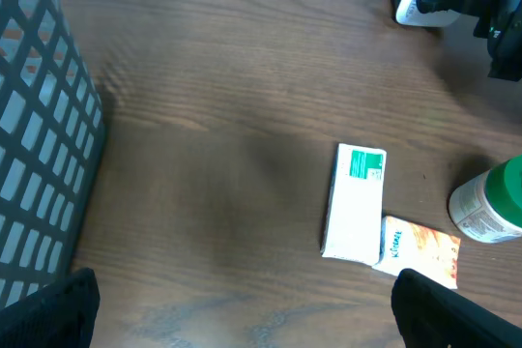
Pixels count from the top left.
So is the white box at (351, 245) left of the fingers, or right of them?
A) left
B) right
B
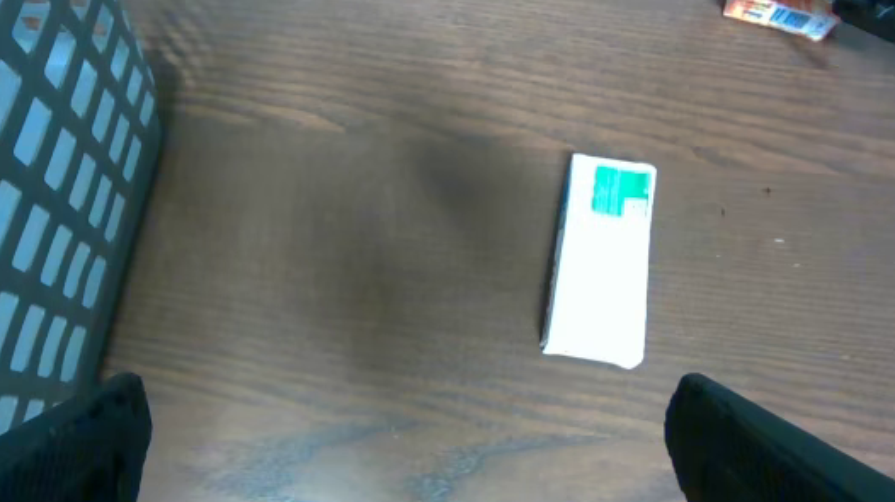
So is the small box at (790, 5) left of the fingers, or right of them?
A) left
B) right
B
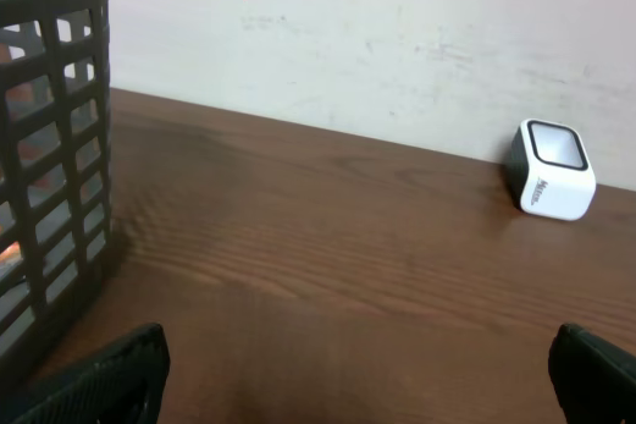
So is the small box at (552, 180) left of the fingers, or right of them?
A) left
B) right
B
